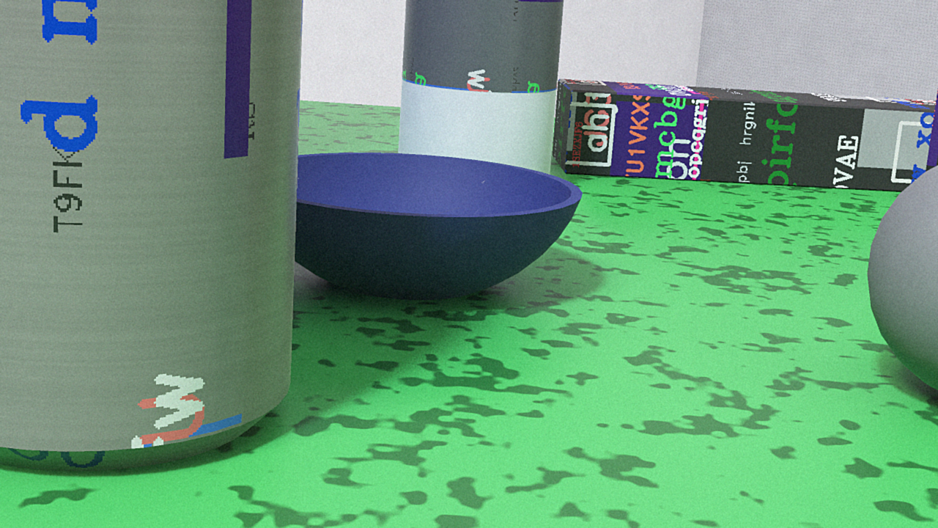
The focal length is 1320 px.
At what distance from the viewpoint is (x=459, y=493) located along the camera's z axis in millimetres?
228

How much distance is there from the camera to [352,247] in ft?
1.065

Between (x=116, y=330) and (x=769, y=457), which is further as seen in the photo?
(x=769, y=457)

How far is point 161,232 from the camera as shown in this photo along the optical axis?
0.216m

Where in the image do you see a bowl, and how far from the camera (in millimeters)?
(421, 240), 320 millimeters

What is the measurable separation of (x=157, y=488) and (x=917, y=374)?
0.545 feet

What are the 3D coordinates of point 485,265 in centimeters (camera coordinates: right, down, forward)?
(0.4, 0.0, 33.3)

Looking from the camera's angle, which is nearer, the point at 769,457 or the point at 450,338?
the point at 769,457

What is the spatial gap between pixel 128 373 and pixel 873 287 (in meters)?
0.163

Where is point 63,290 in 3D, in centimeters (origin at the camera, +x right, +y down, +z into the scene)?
(-6.6, 0.4, 21.3)

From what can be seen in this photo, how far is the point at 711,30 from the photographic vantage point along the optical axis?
4402 millimetres

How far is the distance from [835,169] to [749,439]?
32.7cm

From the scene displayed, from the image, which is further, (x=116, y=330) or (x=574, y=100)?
(x=574, y=100)

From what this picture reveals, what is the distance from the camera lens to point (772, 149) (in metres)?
0.561

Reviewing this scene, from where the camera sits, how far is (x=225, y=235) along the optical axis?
0.735 ft

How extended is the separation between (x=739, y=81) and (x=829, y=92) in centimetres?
35.9

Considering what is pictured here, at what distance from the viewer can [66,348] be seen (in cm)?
21.5

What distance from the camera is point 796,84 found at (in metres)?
4.150
